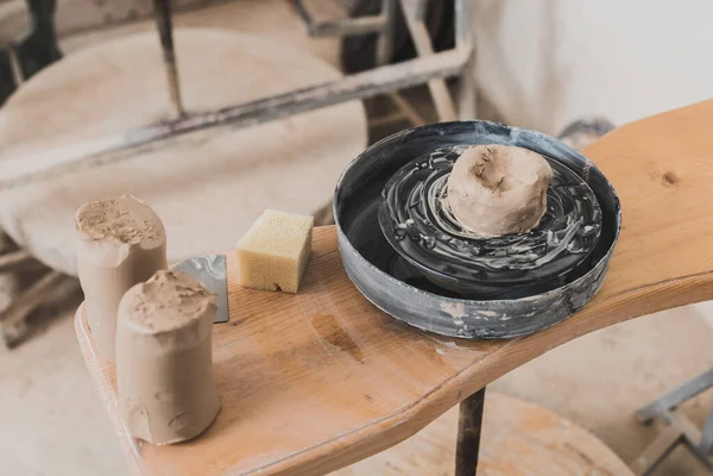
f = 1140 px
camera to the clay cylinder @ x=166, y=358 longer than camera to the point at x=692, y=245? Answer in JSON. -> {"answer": false}
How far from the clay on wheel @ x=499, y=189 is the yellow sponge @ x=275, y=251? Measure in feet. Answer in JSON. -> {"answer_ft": 0.8}
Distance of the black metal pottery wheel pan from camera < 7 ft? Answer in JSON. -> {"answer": true}
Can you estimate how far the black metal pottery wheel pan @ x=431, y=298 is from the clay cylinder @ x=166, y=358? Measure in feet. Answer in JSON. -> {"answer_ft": 0.9}
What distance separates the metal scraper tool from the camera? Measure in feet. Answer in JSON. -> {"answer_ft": 4.3}
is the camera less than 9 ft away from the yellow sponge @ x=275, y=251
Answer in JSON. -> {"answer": true}
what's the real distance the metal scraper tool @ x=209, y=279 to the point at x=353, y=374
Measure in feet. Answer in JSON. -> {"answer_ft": 0.7}
